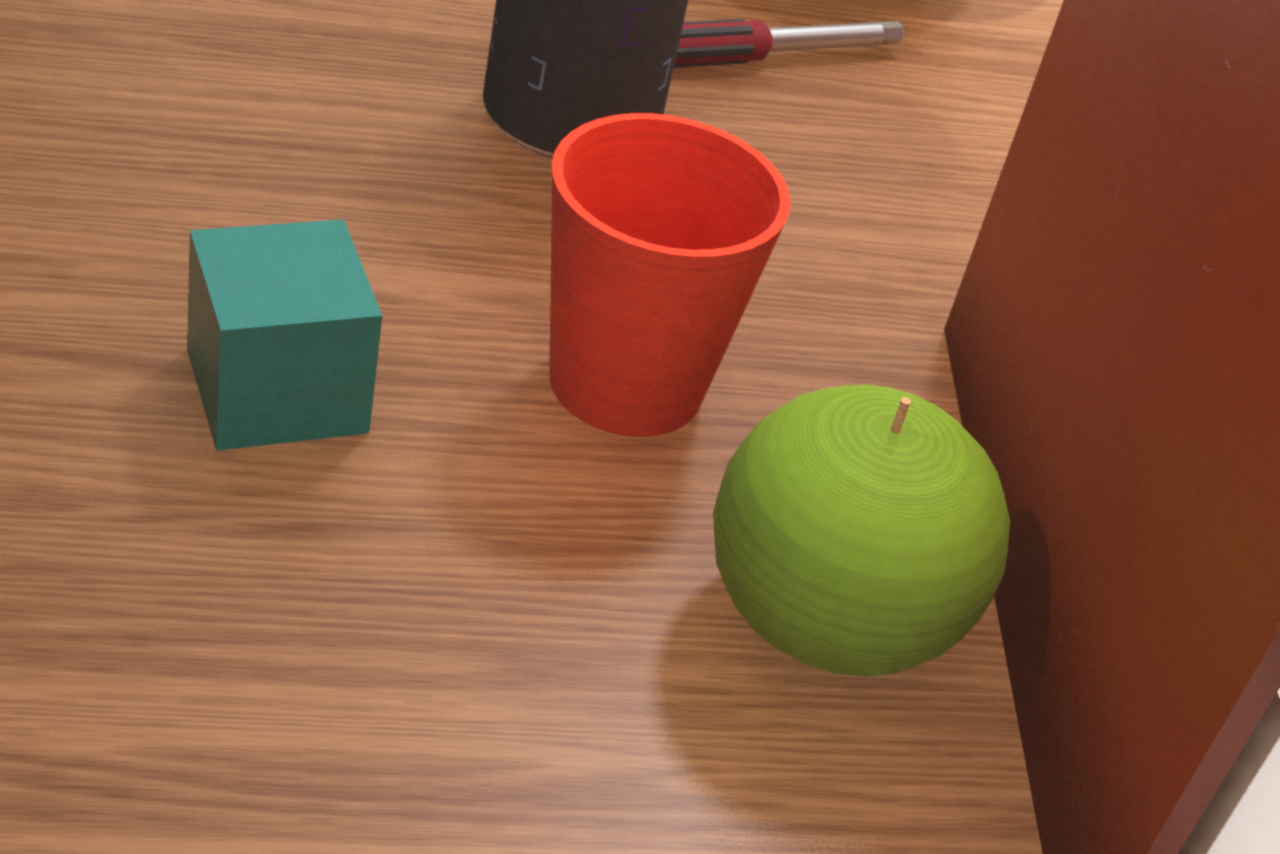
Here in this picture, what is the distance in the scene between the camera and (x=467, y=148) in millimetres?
679

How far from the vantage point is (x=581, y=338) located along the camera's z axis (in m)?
0.558

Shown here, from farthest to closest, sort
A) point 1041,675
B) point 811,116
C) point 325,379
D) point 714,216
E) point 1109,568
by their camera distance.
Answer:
point 811,116 > point 714,216 > point 325,379 > point 1041,675 > point 1109,568

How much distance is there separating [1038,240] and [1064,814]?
0.172 meters

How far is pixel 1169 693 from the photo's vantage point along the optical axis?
0.425 m

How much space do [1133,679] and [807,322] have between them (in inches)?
8.73

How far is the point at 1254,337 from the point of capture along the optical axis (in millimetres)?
405

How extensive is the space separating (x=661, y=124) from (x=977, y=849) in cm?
22.9

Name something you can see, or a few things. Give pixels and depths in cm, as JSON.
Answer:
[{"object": "cup", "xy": [643, 296], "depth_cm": 53.5}]

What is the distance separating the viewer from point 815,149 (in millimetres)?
718

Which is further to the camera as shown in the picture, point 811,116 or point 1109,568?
point 811,116

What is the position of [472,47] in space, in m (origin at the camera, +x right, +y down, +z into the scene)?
(-0.064, -0.144, 0.729)

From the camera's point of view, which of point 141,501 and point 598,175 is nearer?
point 141,501

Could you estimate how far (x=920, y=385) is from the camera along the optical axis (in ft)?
2.048

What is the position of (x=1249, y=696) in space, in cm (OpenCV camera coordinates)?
(12.4, 5.5, 39.0)

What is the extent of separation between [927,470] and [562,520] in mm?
116

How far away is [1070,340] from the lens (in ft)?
1.707

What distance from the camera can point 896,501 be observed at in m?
0.478
